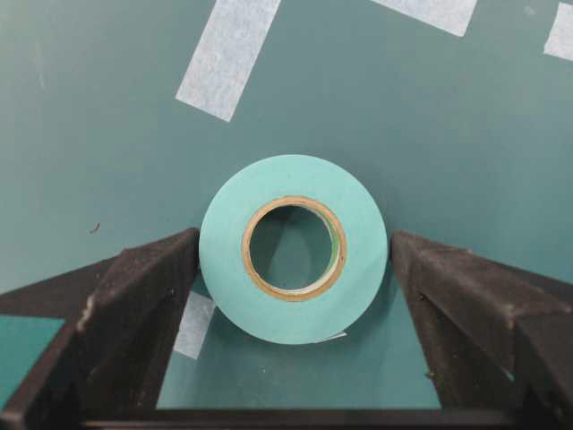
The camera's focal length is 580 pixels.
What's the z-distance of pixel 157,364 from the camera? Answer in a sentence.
The range from the camera to pixel 157,364 is 12.5 cm.
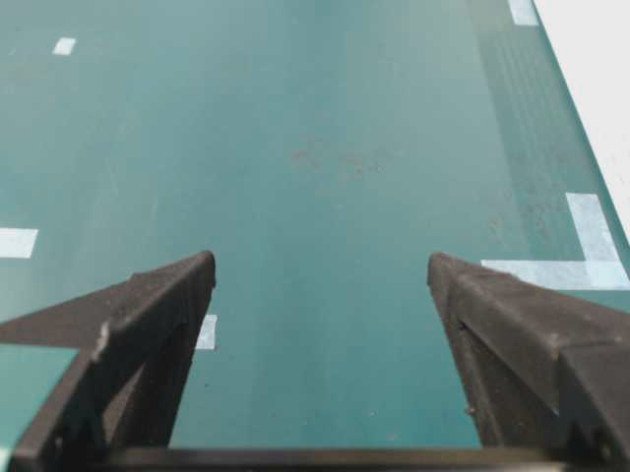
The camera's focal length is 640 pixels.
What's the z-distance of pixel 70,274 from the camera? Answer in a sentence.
The range from the camera to pixel 70,274 is 30.6 cm.
